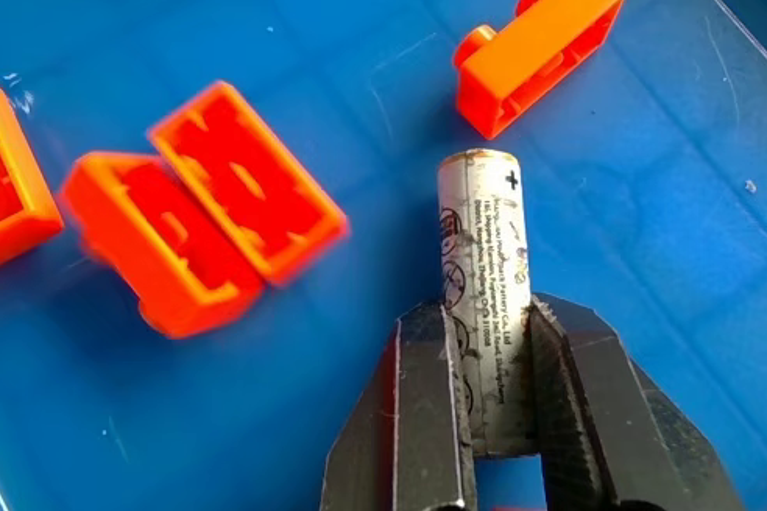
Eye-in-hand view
Q: Not the length, the width: how wide is the batteries? A rough figure will do. Say it as you would aloud.
A: Thirteen millimetres
Q: What is the true length of the batteries, not its size in pixels? A rough figure will do. Say it as you would aloud.
A: Forty-eight millimetres
